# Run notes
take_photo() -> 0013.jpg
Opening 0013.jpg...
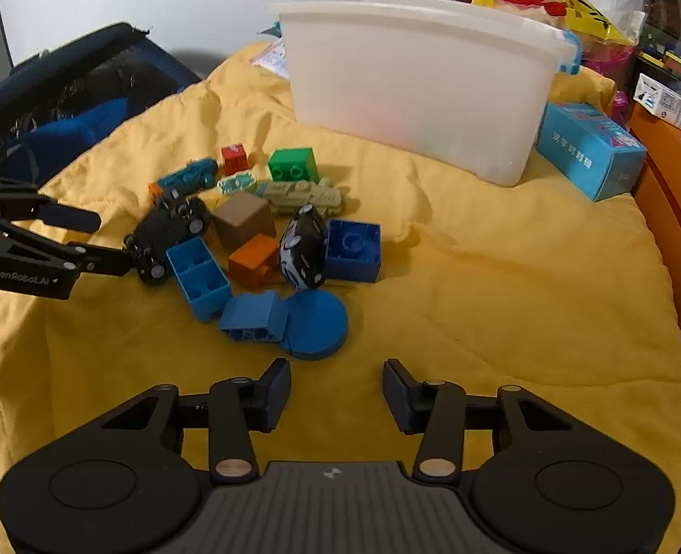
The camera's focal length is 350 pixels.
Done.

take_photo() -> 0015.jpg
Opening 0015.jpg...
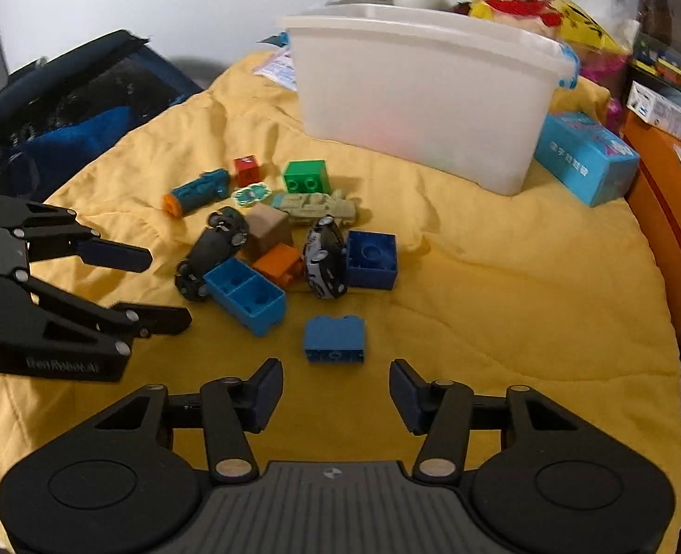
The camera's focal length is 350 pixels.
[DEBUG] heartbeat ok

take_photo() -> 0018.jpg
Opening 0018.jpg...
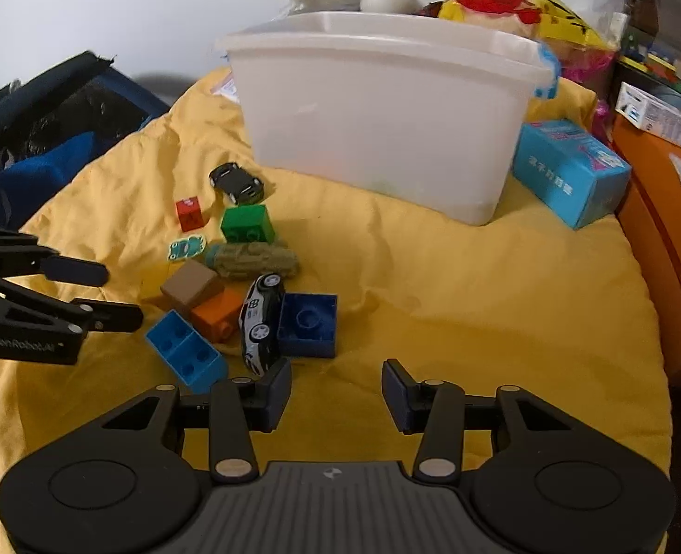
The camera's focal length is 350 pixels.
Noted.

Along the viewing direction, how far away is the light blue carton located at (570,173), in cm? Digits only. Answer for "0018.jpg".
24.5

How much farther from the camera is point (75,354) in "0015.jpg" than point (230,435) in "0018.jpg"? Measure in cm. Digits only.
3.6

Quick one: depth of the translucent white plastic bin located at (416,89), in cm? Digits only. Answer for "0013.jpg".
24.7

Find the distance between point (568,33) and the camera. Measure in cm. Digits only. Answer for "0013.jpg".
18.9

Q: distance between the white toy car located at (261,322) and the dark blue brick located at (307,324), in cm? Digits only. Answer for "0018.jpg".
2.5

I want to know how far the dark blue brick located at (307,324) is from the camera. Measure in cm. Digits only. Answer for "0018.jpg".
18.4

